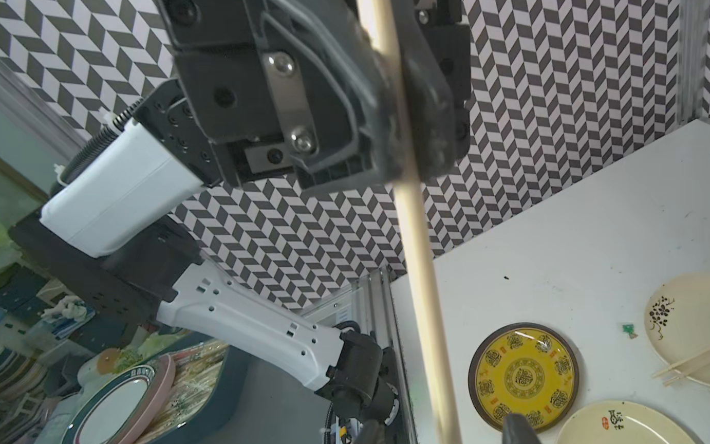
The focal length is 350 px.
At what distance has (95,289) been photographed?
358mm

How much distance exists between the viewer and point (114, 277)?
0.363m

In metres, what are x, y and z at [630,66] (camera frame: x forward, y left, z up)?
(0.558, -0.503, 0.271)

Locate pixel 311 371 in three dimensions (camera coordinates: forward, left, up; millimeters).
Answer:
(419, 47, -167)

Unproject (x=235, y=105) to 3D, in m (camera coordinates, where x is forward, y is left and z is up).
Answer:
(0.130, 0.039, 0.037)

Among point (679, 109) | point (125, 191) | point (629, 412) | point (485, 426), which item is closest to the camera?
point (125, 191)

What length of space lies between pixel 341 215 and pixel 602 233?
1.567 feet

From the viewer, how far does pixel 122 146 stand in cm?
27.3

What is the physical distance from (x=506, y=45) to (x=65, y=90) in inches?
25.65

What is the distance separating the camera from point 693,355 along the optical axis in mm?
335

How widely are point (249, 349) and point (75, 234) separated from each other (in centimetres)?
18.5

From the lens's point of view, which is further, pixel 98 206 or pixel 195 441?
pixel 195 441

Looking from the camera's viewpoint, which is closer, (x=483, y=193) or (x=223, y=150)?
(x=223, y=150)

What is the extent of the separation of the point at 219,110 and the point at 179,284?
30.2 cm

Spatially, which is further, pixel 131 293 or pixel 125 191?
pixel 131 293

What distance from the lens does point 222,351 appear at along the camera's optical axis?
74.8 centimetres

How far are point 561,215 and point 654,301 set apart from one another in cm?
24.1

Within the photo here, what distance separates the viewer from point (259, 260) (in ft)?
2.375

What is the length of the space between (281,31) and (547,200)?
0.687 m

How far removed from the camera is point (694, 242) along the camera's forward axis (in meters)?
0.428

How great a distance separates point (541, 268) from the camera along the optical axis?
545mm

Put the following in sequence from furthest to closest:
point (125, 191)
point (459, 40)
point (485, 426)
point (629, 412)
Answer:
point (485, 426) > point (629, 412) > point (125, 191) > point (459, 40)

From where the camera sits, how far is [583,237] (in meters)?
0.543
